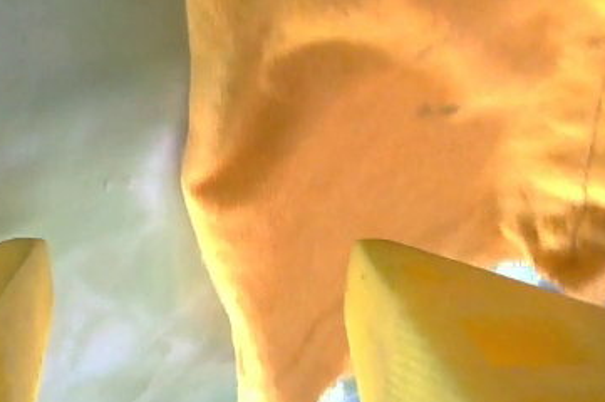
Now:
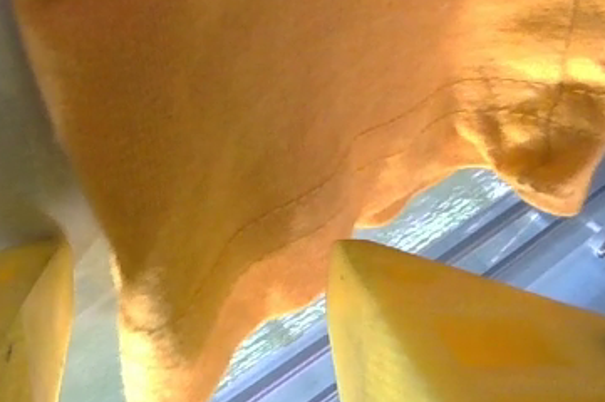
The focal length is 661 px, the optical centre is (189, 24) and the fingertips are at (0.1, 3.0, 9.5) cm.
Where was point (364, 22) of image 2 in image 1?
[419, 163]
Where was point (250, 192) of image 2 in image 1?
[334, 289]
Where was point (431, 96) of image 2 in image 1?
[476, 205]
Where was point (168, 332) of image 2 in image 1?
[272, 388]
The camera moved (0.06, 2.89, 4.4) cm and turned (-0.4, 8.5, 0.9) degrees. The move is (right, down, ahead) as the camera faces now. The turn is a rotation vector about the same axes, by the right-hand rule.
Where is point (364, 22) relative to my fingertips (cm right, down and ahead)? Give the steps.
Same point in image 1: (419, 163)
Lens distortion: small
Without the rotation = (419, 163) rotated by (0.4, -8.5, -0.9) degrees = (315, 150)
Shift in y = 150 - 22 = 128 px
Pixels from centre = 150 - 24 = 126 px
Depth = (focal length * move down - pixels from centre * move ahead) / shift = (661 * 2.89 - 126 * 4.4) / 128 = (1910.29 - 554.4) / 128 = 1355.89 / 128 = 10.6 cm
Right of the camera = (x - centre x) * depth / focal length = (364 - 189) * 10.6 / 661 = 2.8 cm
Down from the camera = (y - centre y) * depth / focal length = (22 - 24) * 10.6 / 661 = 0.0 cm
From the fingertips = (right, down, depth) - fingertips = (2.8, 0.0, 10.6) - (0.1, 3.0, 9.5) = (2.7, -3.0, 1.1) cm
Between the fingers? no
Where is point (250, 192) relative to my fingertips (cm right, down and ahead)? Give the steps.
Same point in image 1: (334, 289)
Lens distortion: small
Without the rotation = (334, 289) rotated by (0.4, -8.5, -0.9) degrees = (237, 277)
Shift in y = 277 - 192 = 85 px
Pixels from centre = 277 - 24 = 253 px
Depth = (focal length * move down - pixels from centre * move ahead) / shift = (661 * 2.89 - 253 * 4.4) / 85 = (1910.29 - 1113.2) / 85 = 797.09 / 85 = 9.4 cm
Right of the camera = (x - centre x) * depth / focal length = (250 - 189) * 9.4 / 661 = 0.9 cm
Down from the camera = (y - centre y) * depth / focal length = (192 - 24) * 9.4 / 661 = 2.4 cm
From the fingertips = (right, down, depth) - fingertips = (0.9, 2.4, 9.4) - (0.1, 3.0, 9.5) = (0.8, -0.6, -0.1) cm
Between the fingers? yes
